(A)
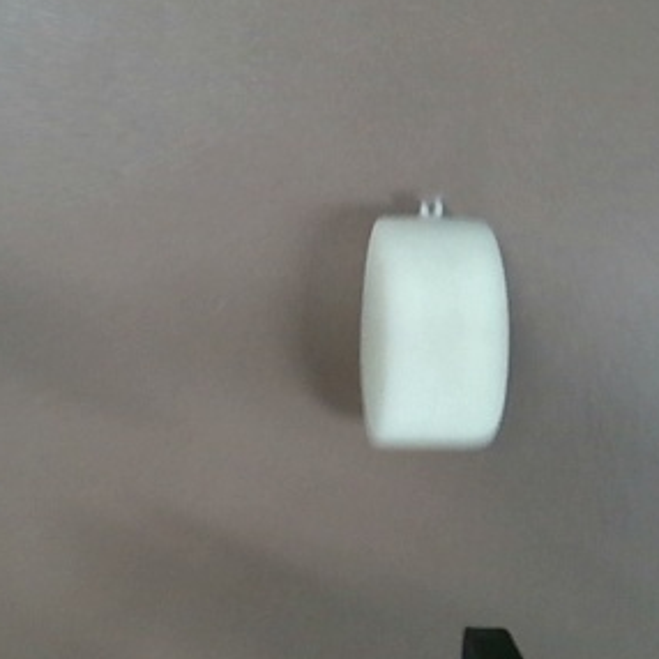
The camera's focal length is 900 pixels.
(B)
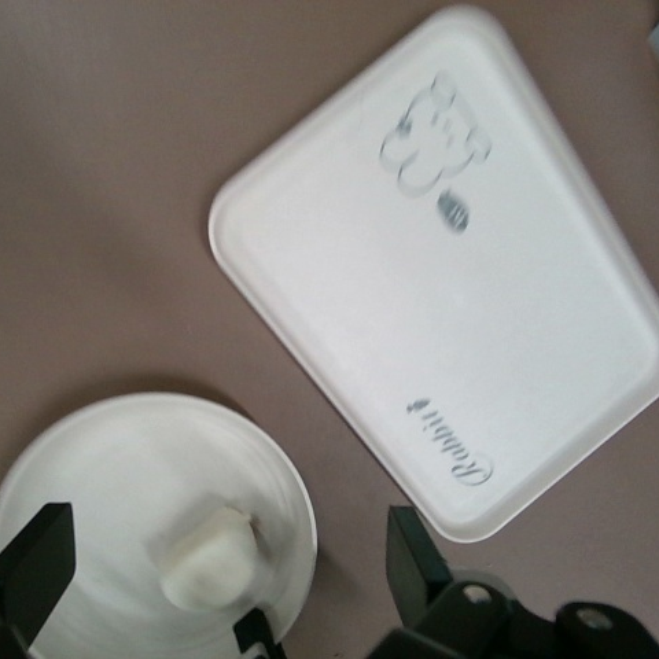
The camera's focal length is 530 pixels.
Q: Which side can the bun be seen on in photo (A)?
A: Right
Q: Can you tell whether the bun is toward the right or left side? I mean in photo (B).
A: Left
